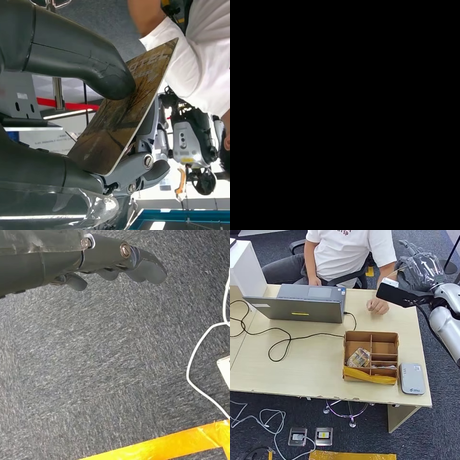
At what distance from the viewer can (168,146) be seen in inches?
66.19

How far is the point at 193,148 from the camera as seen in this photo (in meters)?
1.425

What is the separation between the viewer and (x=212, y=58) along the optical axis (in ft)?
2.013

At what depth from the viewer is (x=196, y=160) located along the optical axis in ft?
4.591

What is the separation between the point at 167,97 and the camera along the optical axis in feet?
5.570

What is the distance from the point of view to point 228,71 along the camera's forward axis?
622 millimetres

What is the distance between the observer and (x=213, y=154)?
1393 millimetres

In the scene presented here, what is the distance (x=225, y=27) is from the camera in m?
0.620

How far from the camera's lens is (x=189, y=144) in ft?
4.742
